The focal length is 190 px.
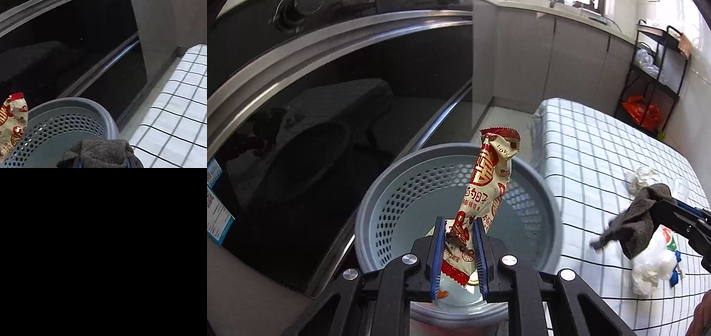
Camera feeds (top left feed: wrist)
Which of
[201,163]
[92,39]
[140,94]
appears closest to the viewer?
[201,163]

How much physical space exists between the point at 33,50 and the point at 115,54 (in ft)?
1.203

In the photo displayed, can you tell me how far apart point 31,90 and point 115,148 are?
1.382ft

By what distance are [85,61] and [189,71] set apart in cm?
34.3

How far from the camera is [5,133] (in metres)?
0.204

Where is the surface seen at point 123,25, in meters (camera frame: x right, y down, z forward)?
(0.079, -0.246, 0.752)

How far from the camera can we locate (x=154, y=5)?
3.065ft

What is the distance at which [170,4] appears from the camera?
108.9cm

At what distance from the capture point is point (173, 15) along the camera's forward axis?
1149 mm

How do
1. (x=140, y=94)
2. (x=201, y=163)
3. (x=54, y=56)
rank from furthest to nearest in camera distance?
(x=140, y=94)
(x=54, y=56)
(x=201, y=163)

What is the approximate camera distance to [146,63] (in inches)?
37.66

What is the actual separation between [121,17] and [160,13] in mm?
395

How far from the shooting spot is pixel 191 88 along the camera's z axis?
35.2 cm

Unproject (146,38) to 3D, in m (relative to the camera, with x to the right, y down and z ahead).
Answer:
(0.217, -0.238, 0.922)

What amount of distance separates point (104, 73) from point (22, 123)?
514 millimetres

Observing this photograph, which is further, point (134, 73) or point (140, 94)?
point (140, 94)

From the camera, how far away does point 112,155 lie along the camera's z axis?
0.115 metres

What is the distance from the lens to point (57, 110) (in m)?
0.405

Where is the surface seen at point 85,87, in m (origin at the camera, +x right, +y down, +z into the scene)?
(-0.062, 0.012, 0.645)

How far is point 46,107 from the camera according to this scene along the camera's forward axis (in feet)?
1.320

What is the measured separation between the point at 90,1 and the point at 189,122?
0.496 m

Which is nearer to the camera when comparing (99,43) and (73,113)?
(73,113)

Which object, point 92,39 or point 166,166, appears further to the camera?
point 92,39
